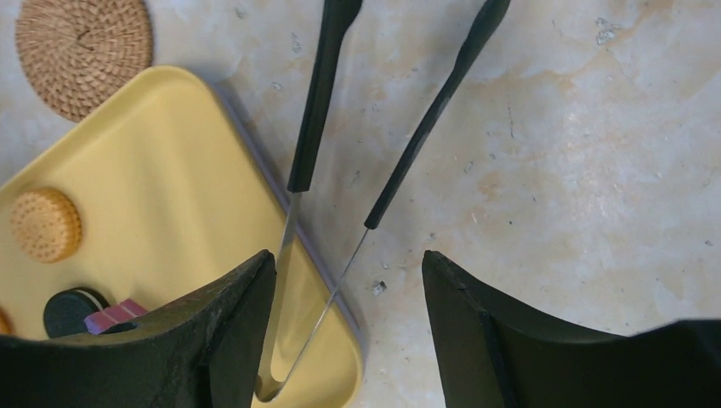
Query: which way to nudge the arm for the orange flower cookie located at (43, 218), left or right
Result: left
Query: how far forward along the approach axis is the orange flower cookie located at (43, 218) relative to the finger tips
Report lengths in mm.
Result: 66
